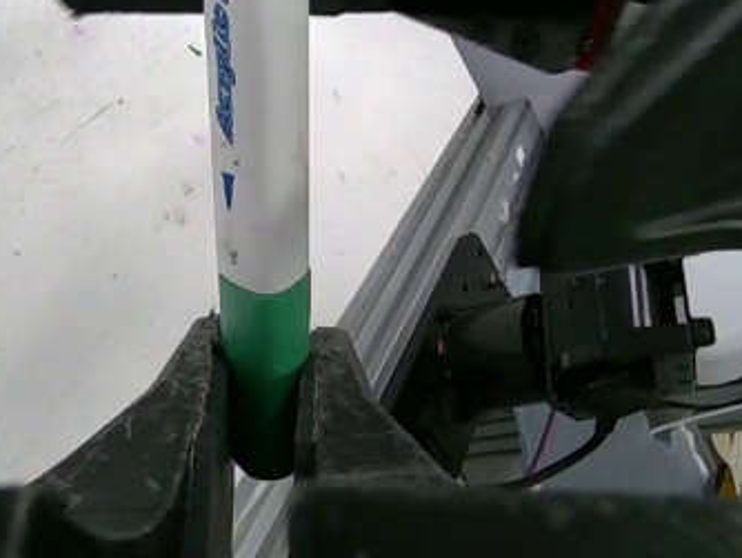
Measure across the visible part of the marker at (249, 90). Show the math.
Real span ≈ 1.2 cm
Endpoints: (211, 91), (306, 90)
Span in the image = √((306 - 211)² + (91 - 90)²) = 95 px
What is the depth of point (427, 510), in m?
0.034
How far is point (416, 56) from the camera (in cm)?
60.2
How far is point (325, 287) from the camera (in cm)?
45.2
